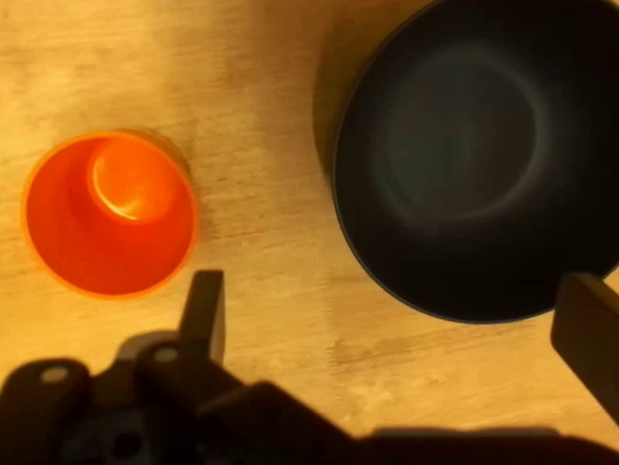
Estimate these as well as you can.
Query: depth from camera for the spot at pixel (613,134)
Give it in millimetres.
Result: 348 mm.
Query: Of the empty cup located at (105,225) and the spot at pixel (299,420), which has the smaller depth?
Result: The spot at pixel (299,420).
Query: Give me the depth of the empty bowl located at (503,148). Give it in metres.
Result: 0.37 m.
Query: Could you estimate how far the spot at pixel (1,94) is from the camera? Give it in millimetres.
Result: 328 mm.
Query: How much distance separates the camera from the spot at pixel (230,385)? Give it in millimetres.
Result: 100 mm.
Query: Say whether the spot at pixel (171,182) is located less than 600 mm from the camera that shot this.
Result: Yes.
